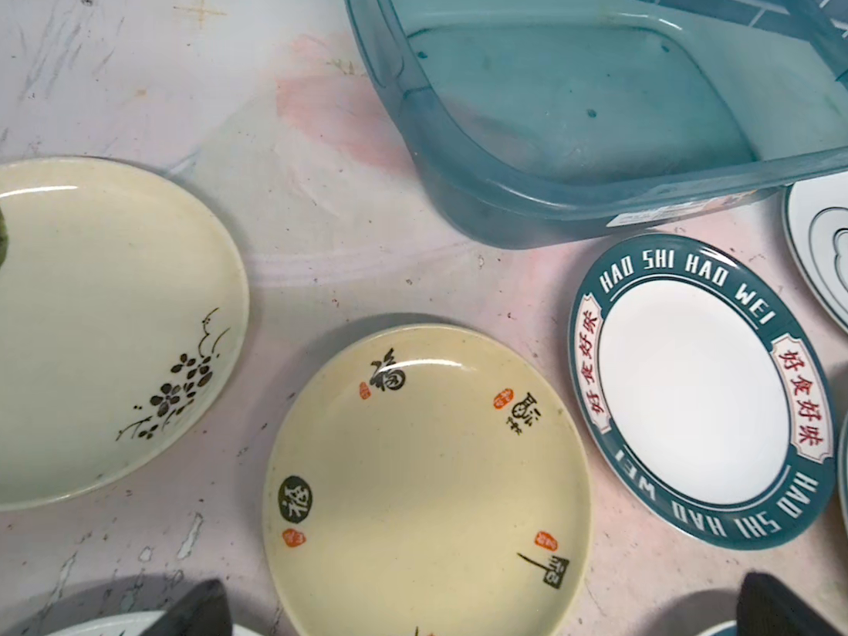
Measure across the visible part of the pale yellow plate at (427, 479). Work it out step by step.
Actual size ≈ 14.8 cm
Opposite edges: (263, 517), (589, 507)
Size in the image = √((589 − 263)² + (517 − 507)²) = 326 px
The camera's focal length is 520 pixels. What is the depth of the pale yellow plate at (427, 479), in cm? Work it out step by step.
Depth = focal length × actual size ÷ size in the image = 520 × 14.8 ÷ 326 = 23.6 cm
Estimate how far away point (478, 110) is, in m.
0.36
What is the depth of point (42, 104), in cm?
27.7
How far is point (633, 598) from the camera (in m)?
0.26
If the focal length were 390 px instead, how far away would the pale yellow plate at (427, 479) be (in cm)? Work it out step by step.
Depth = focal length × actual size ÷ size in the image = 390 × 14.8 ÷ 326 = 17.7 cm
